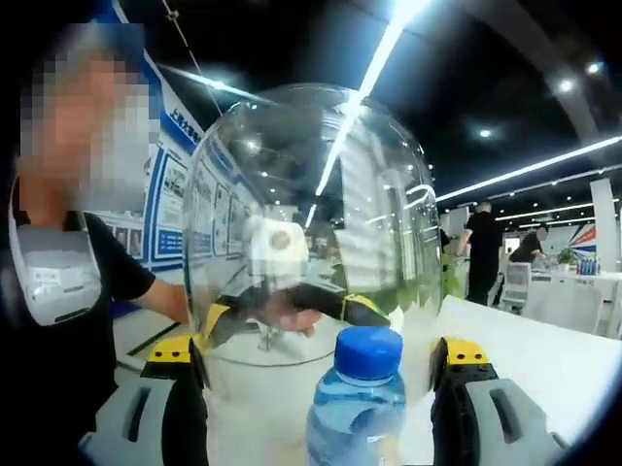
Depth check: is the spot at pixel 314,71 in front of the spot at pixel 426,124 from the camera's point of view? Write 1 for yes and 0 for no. 1
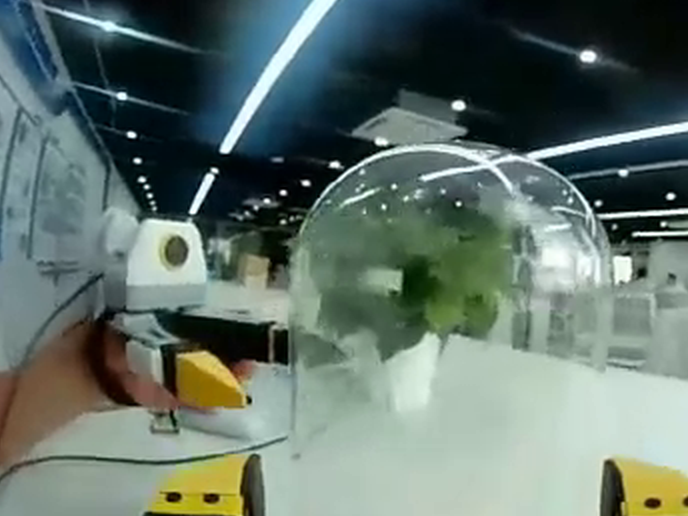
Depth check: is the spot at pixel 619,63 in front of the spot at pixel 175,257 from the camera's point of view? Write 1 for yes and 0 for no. 0
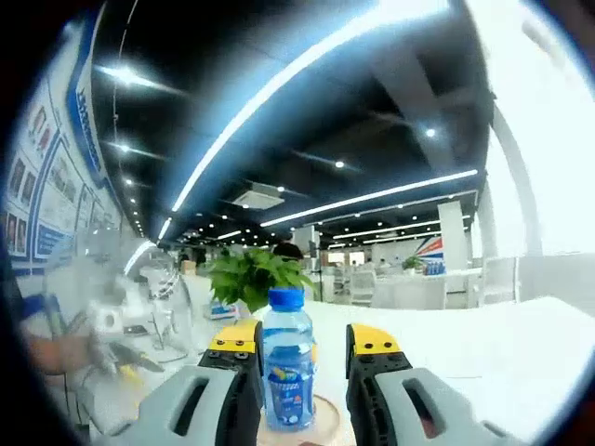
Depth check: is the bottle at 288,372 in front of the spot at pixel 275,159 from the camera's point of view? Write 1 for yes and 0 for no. 1
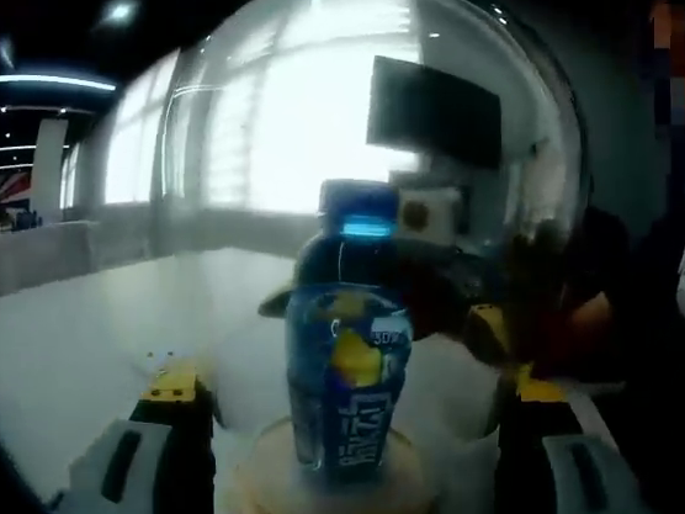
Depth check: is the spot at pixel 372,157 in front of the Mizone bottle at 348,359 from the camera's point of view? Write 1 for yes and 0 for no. 0
